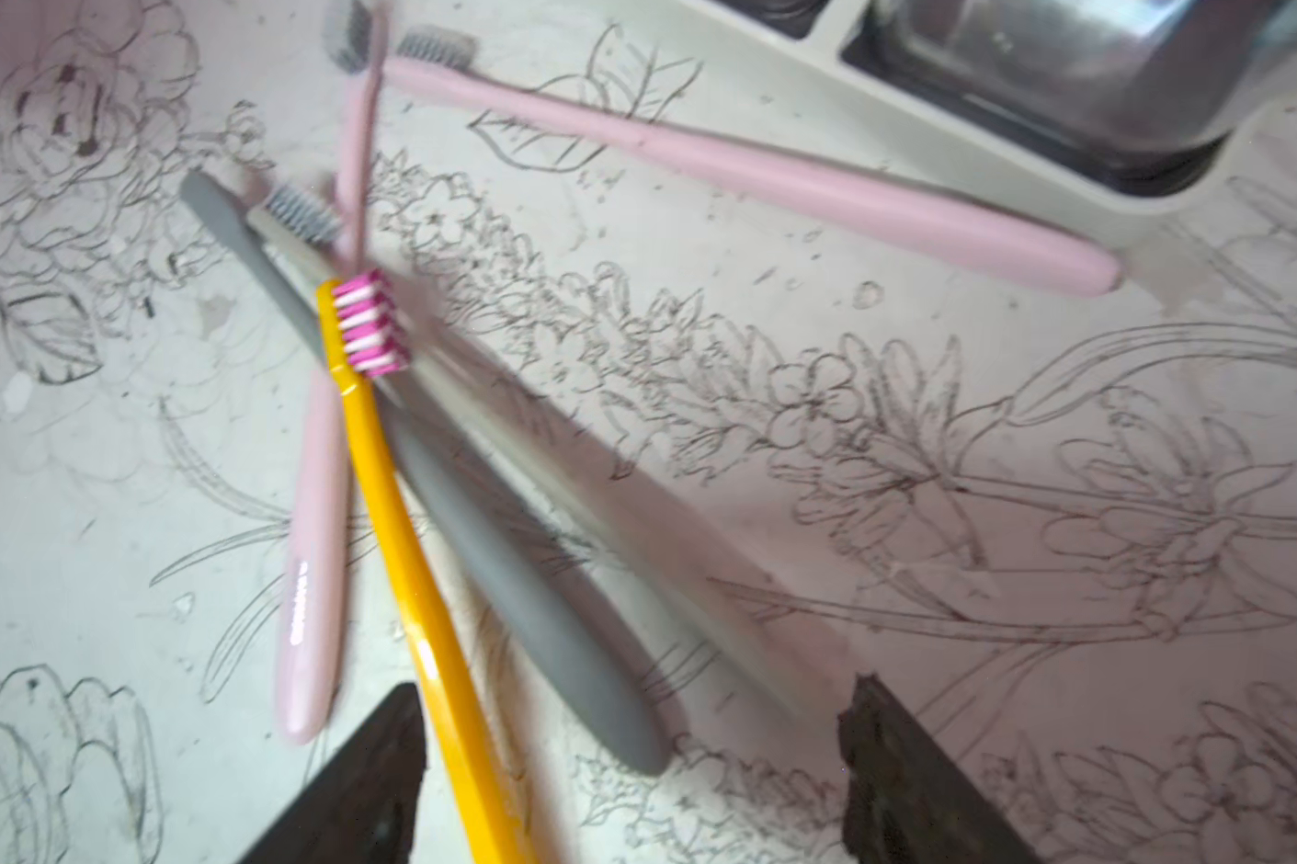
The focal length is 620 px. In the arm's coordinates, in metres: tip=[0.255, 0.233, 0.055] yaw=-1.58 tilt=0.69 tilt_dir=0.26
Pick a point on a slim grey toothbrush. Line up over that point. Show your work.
Slim grey toothbrush: at (578, 663)
Where the gripper would land: (680, 652)
Error right in the picture ≈ -0.021 m
Error up in the picture ≈ -0.001 m
Picture right, in the arm's axes = (cos(yaw), sin(yaw)) = (cos(-1.58), sin(-1.58)) = (-0.009, -1.000)
Picture up, in the arm's axes = (-sin(yaw), cos(yaw)) = (1.000, -0.009)
Move = error right * picture right + error up * picture up = -0.021 * (-0.009, -1.000) + (-0.001) * (1.000, -0.009) = (-0.001, 0.021) m
New position = tip + move = (0.255, 0.233) + (-0.001, 0.021) = (0.254, 0.254) m
Distance to move = sqrt((-0.001)^2 + 0.021^2) = 0.021 m
Lined up before the move (within 0.02 m)? 0.021 >= 0.02, so no
